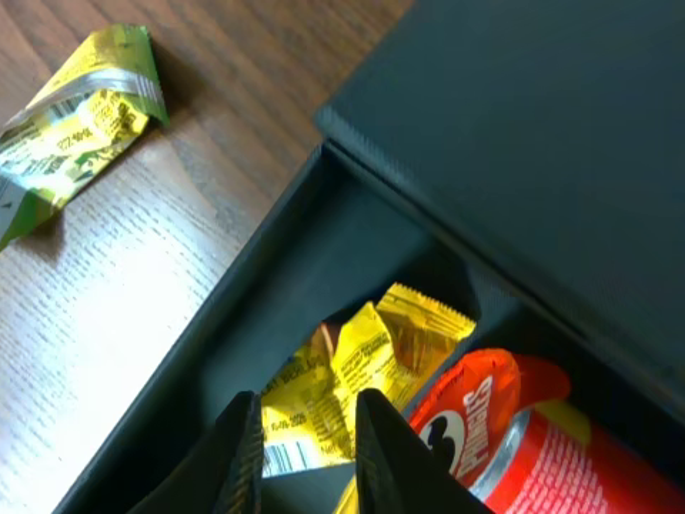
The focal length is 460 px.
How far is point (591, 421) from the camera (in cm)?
14.3
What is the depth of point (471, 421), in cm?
15.2
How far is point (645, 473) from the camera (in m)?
0.135
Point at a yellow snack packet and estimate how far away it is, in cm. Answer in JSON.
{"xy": [400, 336], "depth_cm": 16.0}
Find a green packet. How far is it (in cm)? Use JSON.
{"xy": [67, 134], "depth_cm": 16.8}
